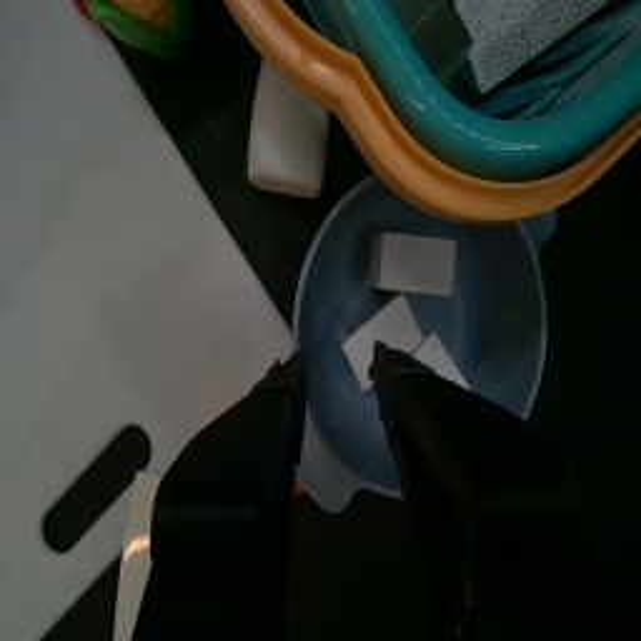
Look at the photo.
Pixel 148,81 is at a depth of 21 cm.
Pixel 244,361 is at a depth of 22 cm.
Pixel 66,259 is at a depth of 21 cm.
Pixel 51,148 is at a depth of 21 cm.
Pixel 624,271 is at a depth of 23 cm.
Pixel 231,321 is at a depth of 22 cm.
